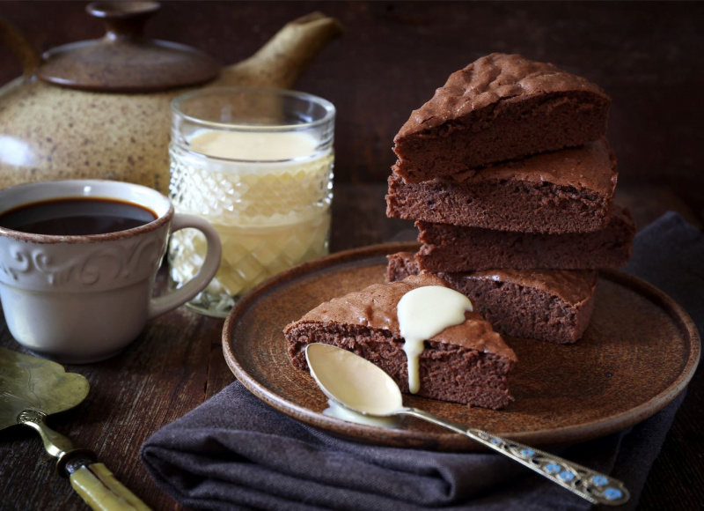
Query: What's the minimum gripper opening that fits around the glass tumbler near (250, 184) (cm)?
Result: 8.2 cm.
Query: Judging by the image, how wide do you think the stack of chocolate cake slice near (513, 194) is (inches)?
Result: 4.2 in.
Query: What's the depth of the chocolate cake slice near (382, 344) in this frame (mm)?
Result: 497 mm.
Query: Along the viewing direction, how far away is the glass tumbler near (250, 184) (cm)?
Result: 58.7 cm.
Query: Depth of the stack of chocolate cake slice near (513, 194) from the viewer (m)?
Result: 0.543 m.
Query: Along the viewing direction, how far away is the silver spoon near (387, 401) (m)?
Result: 0.481 m.
